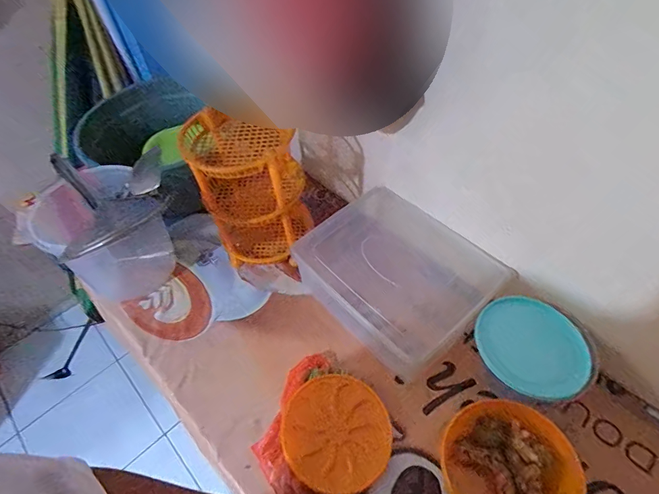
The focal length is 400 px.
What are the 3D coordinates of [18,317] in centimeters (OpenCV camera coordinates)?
(-126.3, 28.7, 162.5)

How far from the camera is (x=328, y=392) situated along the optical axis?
0.741 m

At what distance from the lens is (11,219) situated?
1268 millimetres

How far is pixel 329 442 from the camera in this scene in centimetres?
69.5

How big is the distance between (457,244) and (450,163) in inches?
6.96

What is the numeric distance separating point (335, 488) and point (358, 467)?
5.0cm

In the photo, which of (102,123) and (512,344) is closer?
(512,344)

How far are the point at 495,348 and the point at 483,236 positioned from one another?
9.35 inches

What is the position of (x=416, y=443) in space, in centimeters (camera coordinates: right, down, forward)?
(15.5, 35.0, 71.4)

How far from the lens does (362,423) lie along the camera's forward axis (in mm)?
718

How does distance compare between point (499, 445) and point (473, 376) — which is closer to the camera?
point (499, 445)

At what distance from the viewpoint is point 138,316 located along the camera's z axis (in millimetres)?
894

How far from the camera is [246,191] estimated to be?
940 millimetres

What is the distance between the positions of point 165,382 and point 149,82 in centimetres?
90.6

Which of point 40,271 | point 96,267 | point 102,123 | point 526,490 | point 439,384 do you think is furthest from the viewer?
point 40,271

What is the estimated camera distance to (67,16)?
948mm

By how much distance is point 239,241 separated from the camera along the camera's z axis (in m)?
0.985

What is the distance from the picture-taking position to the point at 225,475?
2.321 ft

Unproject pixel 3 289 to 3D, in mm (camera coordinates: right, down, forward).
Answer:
(-1237, 162, 1515)

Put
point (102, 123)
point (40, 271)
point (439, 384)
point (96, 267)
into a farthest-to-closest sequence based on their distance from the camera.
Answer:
point (40, 271) → point (102, 123) → point (96, 267) → point (439, 384)

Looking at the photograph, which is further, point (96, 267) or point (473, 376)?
point (96, 267)

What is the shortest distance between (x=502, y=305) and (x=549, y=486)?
28.4cm

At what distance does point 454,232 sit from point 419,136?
219mm
